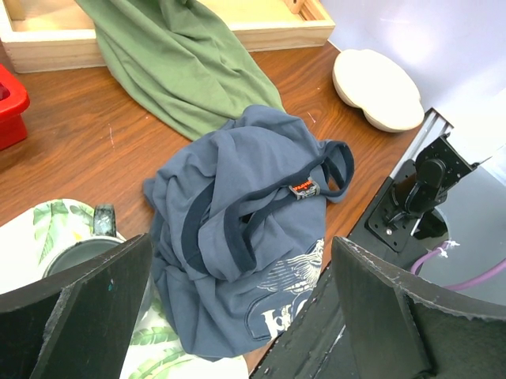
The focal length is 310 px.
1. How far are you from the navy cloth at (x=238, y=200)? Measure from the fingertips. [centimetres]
17.8 centimetres.
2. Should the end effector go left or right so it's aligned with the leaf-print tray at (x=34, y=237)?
Left, no doubt.
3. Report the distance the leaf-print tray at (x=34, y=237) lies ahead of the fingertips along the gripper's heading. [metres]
0.105 metres in the pointing direction.
